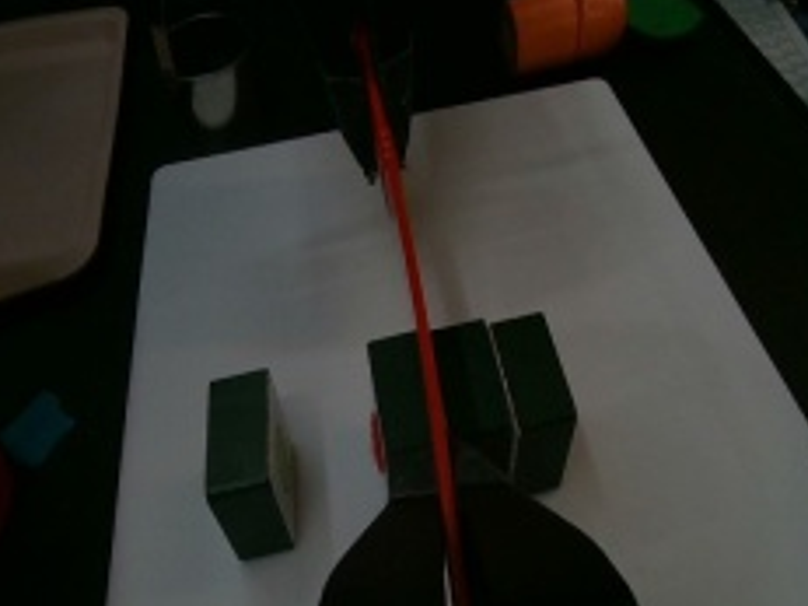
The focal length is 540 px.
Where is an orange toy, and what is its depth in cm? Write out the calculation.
Pixel: (568, 12)
Edges: (507, 36), (623, 7)
Apparent size = sqrt((623 - 507)^2 + (36 - 7)^2) = 120 px
Physical size ≈ 7.9 cm
Distance = focal length * physical size / apparent size = 540 * 7.9 / 120 = 35.5 cm
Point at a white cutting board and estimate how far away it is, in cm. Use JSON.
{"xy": [652, 327], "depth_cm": 24.9}
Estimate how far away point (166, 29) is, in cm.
31.5
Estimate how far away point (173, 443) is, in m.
0.227
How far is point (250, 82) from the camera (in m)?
0.344
